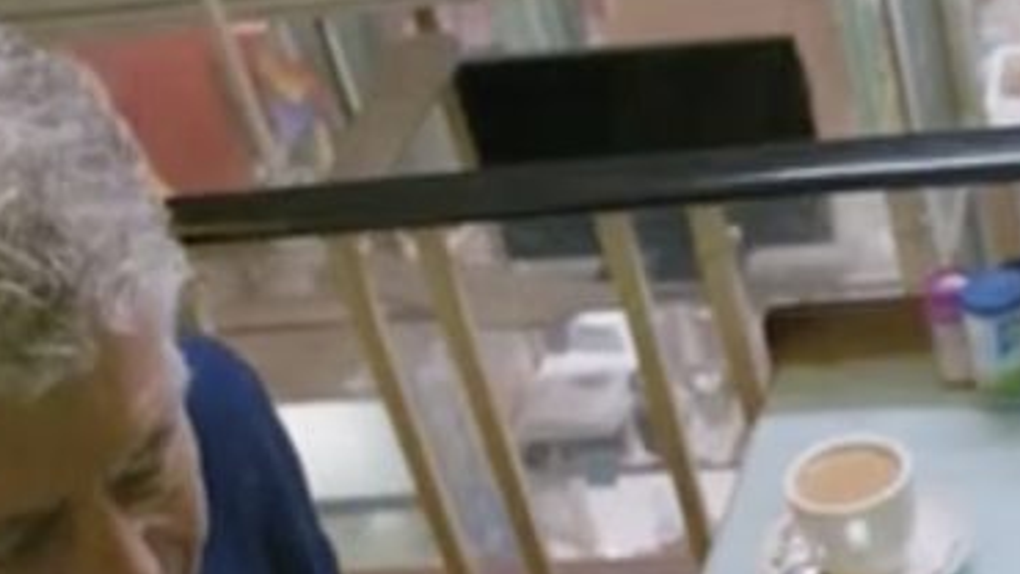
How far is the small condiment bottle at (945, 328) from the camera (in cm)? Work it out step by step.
Opposite edges: (948, 270), (956, 386)
Actual size ≈ 9.1 cm
Apparent size = √((956 - 948)² + (386 - 270)²) = 116 px
Focal length ≈ 2270 px
Depth = focal length · actual size / apparent size = 2270 · 9.1 / 116 = 178.1 cm
